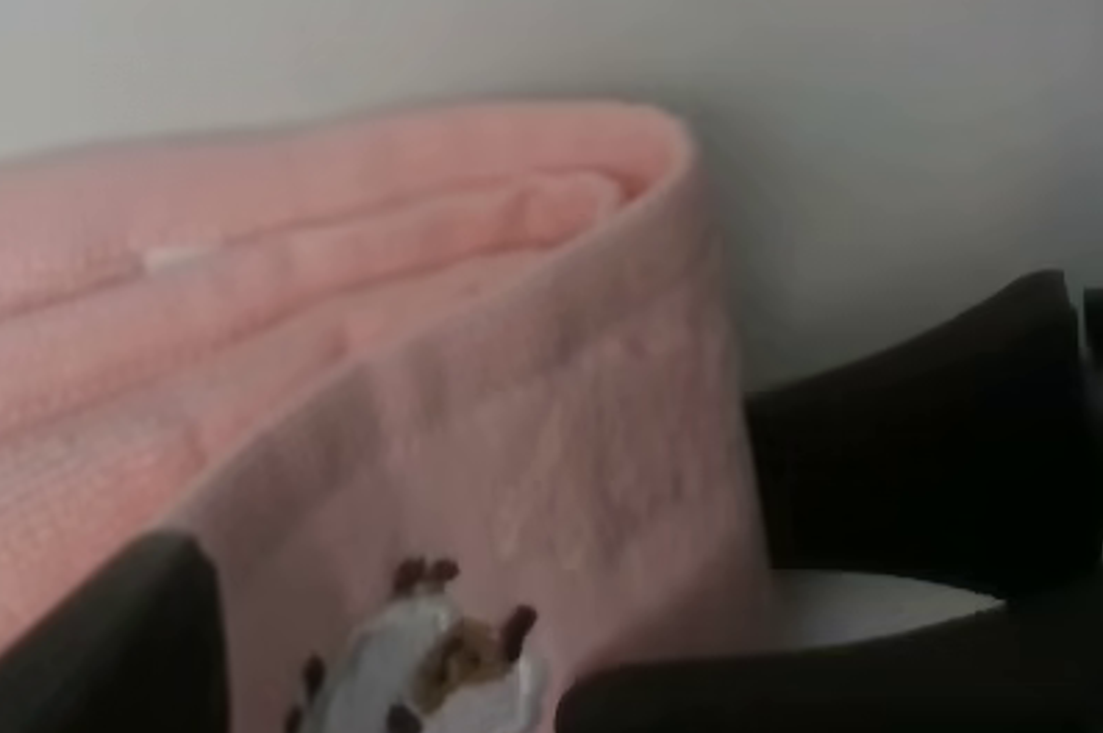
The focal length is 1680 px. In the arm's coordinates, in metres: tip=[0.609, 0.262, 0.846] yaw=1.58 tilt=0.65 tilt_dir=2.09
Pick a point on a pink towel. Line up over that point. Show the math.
Pink towel: at (412, 362)
Going straight down, the gripper lands at: (351, 427)
Error right in the picture: about 0.007 m
Error up in the picture: about 0.006 m
Picture right, in the arm's axes = (cos(yaw), sin(yaw)) = (cos(1.58), sin(1.58)) = (-0.009, 1.000)
Picture up, in the arm's axes = (-sin(yaw), cos(yaw)) = (-1.000, -0.009)
Move = error right * picture right + error up * picture up = 0.007 * (-0.009, 1.000) + 0.006 * (-1.000, -0.009) = (-0.006, 0.007) m
Goal = tip + move = (0.609, 0.262) + (-0.006, 0.007) = (0.603, 0.269) m
Distance to move = sqrt((-0.006)^2 + 0.007^2) = 0.009 m
Lined up before the move (within 0.02 m)? 0.009 < 0.02, so yes
